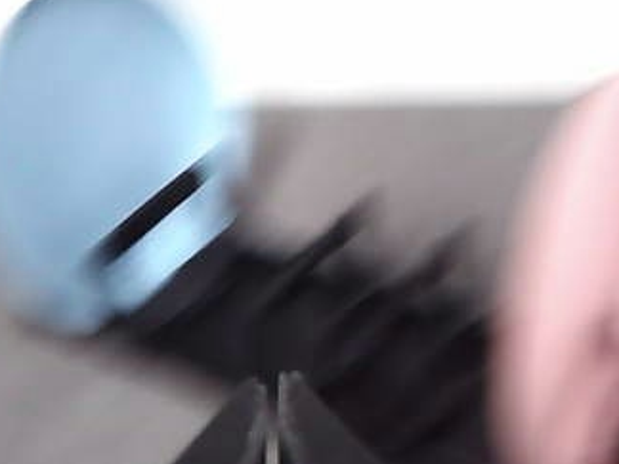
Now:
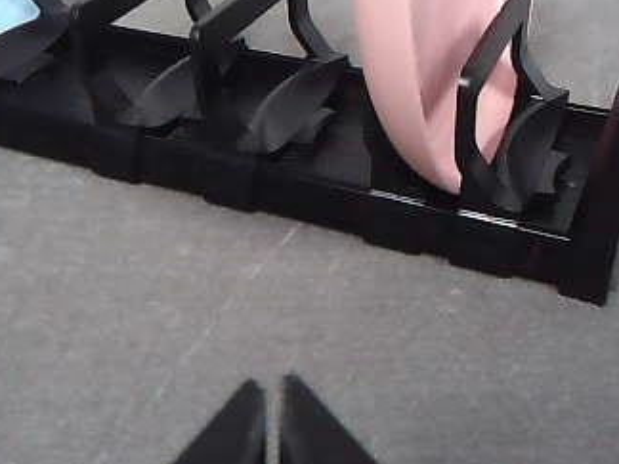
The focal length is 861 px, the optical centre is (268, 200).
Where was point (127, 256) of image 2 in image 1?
out of view
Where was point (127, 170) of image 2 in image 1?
hidden
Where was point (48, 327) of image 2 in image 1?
out of view
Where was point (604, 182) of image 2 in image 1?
out of view
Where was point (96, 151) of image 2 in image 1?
hidden
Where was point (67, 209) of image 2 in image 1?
out of view
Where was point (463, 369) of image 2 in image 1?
out of view
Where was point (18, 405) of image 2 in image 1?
out of view
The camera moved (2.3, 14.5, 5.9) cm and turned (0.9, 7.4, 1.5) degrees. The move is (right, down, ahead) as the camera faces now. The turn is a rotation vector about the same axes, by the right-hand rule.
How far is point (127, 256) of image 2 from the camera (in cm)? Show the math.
In image 1: out of view, so can't triangulate
Estimated depth ≈ 34.7 cm
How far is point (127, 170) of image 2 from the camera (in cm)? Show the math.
In image 1: hidden, so can't triangulate
Estimated depth ≈ 38.9 cm
